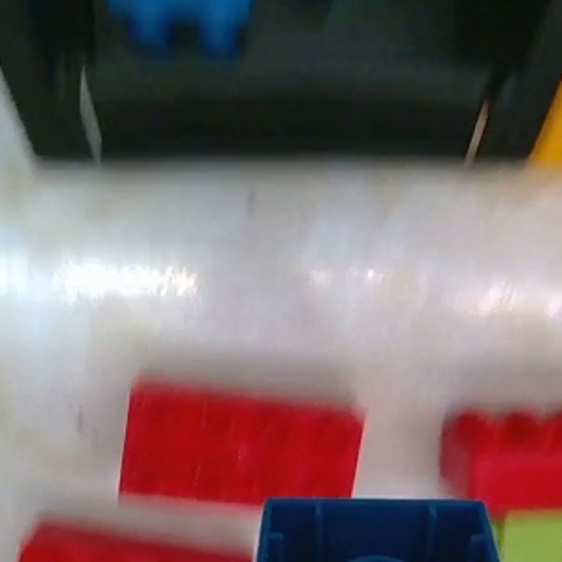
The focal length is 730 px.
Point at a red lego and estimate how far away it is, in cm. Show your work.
Location: (198, 442)
Endpoints: (127, 436), (356, 465)
Span in the image = sqrt((356 - 127)**2 + (465 - 436)**2) = 231 px
True span ~ 6.2 cm
Distance = focal length * true span / span in the image = 730 * 6.2 / 231 = 19.6 cm
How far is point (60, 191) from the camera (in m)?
0.197
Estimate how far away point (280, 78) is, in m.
0.158
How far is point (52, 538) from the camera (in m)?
0.202
